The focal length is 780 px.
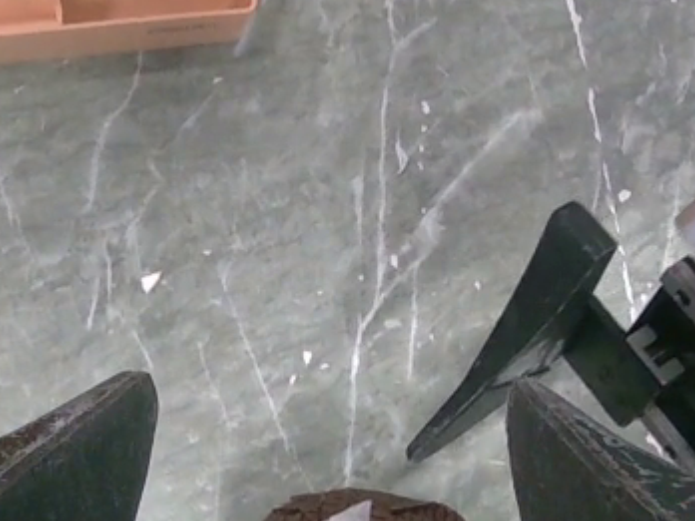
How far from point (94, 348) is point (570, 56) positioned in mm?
298

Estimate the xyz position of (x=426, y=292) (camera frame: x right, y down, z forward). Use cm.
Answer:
(4.2, 1.7, 41.3)

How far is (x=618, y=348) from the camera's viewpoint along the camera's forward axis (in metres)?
0.280

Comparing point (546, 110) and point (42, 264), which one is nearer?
point (42, 264)

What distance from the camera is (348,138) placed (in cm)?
40.4

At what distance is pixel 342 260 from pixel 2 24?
0.612 feet

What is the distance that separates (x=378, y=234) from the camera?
407mm

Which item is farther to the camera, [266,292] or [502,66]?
[502,66]

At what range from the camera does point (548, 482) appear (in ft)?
0.381

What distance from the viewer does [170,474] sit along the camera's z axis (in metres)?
0.373

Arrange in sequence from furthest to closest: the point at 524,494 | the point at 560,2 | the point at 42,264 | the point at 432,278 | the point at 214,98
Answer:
the point at 560,2, the point at 432,278, the point at 214,98, the point at 42,264, the point at 524,494

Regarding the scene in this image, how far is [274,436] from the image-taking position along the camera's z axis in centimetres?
38.8

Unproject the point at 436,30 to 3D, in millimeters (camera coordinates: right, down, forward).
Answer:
(47, -121, 420)

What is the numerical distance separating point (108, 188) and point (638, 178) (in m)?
0.291

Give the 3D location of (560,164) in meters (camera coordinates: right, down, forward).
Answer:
(0.119, -0.053, 0.437)

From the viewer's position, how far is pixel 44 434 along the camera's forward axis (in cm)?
10.8

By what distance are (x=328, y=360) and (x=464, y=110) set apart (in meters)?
0.152

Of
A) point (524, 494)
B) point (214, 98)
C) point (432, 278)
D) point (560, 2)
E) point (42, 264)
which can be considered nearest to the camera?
point (524, 494)

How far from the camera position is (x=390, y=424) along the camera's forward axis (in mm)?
405

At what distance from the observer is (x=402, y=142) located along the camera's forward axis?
0.412 metres

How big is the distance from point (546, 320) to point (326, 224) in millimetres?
161

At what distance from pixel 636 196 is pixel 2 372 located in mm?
348

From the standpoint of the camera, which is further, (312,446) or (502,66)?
(502,66)
